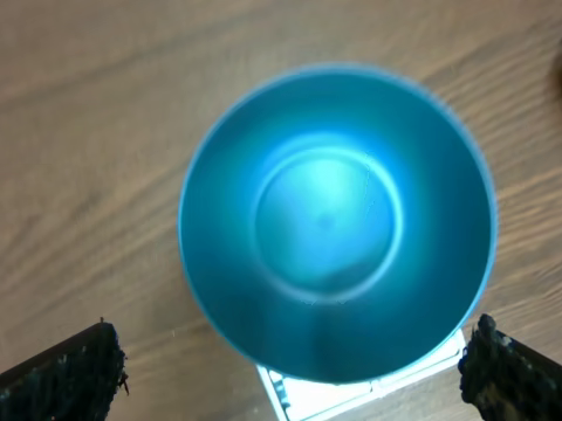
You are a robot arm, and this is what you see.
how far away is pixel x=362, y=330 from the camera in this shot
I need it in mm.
roughly 236 mm
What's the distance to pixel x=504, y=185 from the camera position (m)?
roughly 0.302 m
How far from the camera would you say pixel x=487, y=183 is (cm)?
roughly 19.5 cm
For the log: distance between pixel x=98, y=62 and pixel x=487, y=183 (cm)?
roughly 28.8 cm
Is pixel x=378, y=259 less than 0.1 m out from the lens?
no
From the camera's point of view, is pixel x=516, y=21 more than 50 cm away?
no
